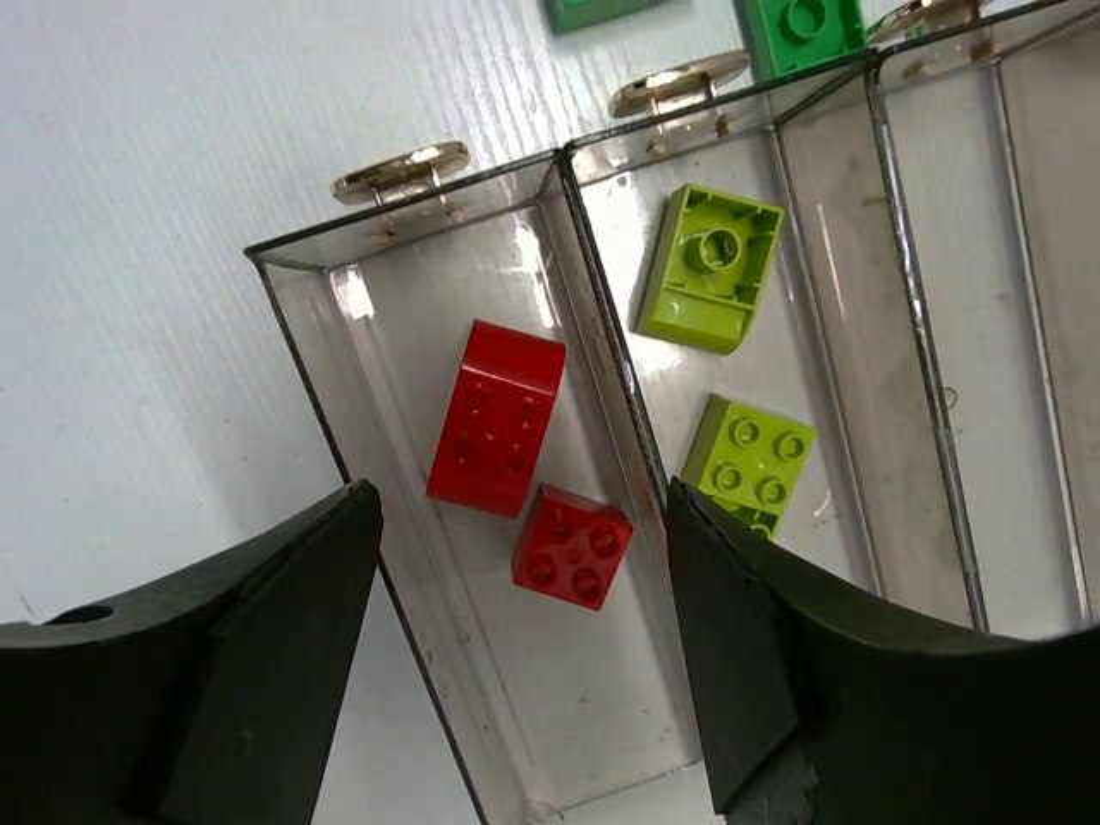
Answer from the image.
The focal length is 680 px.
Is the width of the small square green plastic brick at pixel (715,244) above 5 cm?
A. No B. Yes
A. No
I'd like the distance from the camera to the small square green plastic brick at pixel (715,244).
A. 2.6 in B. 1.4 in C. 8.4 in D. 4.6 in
C. 8.4 in
